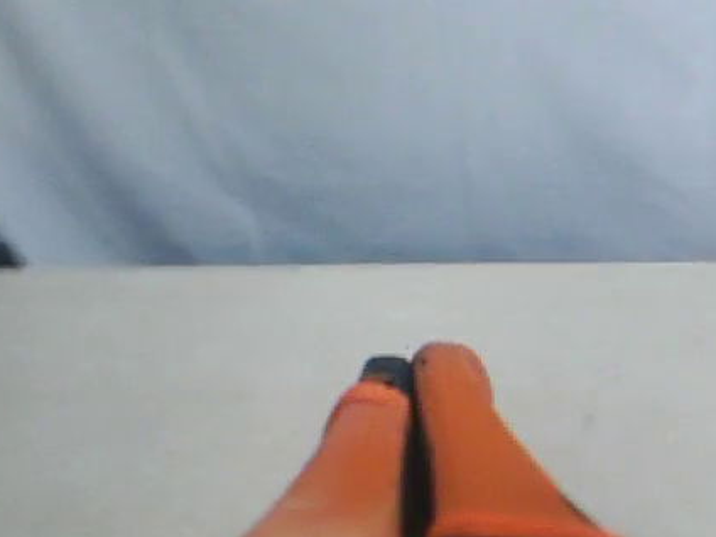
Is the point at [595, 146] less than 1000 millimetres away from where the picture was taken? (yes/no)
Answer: Yes
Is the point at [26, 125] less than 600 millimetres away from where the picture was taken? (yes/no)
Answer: No
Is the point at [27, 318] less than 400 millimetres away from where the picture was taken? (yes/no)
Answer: No
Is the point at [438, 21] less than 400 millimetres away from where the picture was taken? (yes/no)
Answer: No
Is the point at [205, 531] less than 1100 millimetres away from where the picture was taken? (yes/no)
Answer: Yes
